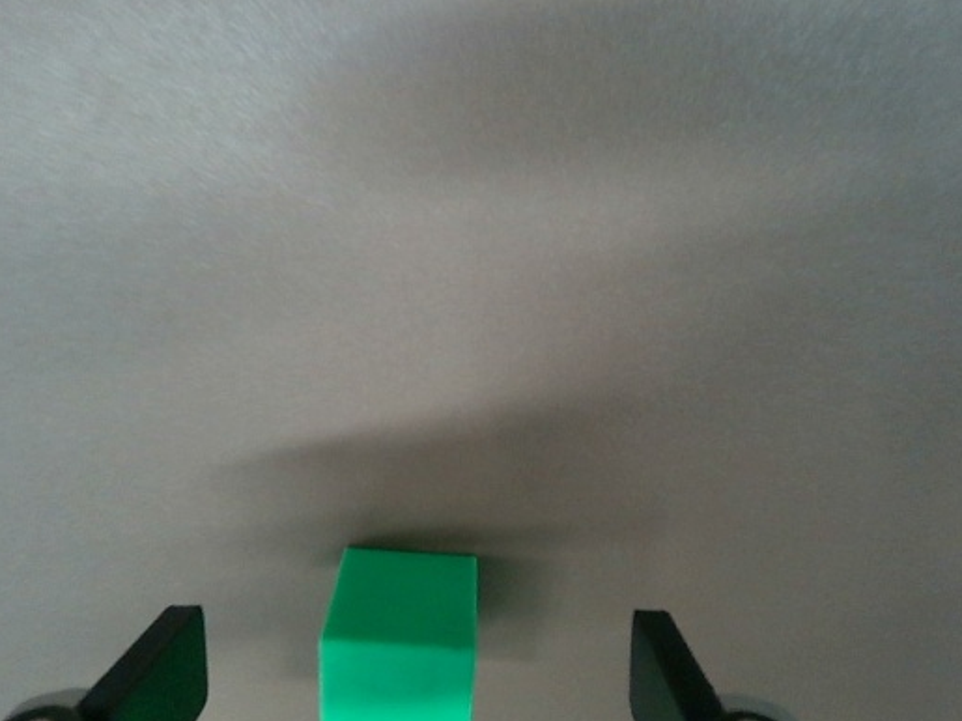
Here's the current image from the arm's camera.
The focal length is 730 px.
Query: which direction should the robot hand go, and how much, to face the green cube at (x=398, y=634) straight on
Answer in centimeters. Leave out the unit. Use signs: + is right and down.
Result: [-0.4, -1.0]
